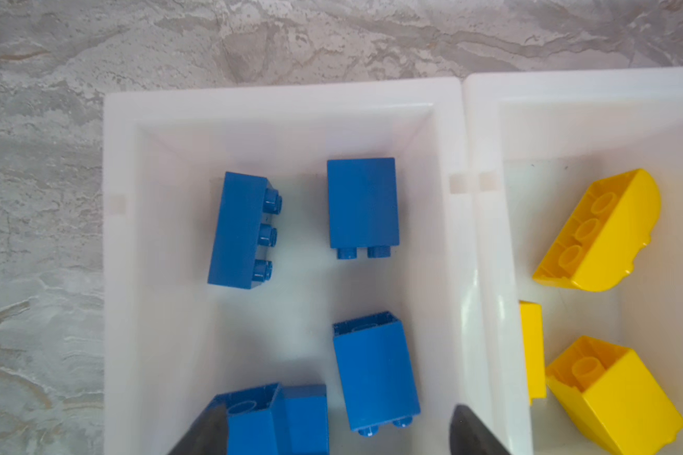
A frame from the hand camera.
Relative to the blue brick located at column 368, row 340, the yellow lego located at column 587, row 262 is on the right in the image.
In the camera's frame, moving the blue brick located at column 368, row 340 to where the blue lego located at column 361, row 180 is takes 3 mm to the left, 67 mm up and 7 mm forward.
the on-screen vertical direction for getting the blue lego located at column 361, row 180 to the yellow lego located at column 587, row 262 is down
